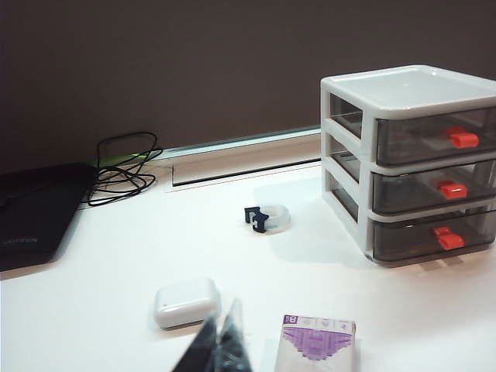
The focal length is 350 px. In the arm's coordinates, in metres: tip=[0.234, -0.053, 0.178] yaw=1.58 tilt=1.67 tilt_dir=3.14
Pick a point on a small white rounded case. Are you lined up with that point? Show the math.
Small white rounded case: at (187, 303)
Going straight down, the gripper lands: below the picture
Gap right in the picture ≈ -0.066 m
Gap up in the picture ≈ 0.166 m
Picture right, in the arm's axes = (cos(yaw), sin(yaw)) = (cos(1.58), sin(1.58)) = (-0.009, 1.000)
Picture up, in the arm's axes = (-sin(yaw), cos(yaw)) = (-1.000, -0.009)
Move = gap right × picture right + gap up × picture up = -0.066 × (-0.009, 1.000) + 0.166 × (-1.000, -0.009) = (-0.165, -0.067) m
Goal = tip + move = (0.234, -0.053) + (-0.165, -0.067) = (0.069, -0.120) m
Distance to move = √((-0.165)² + (-0.067)²) = 0.178 m
Lined up (within 0.02 m)? 0.178 ≥ 0.02, so no
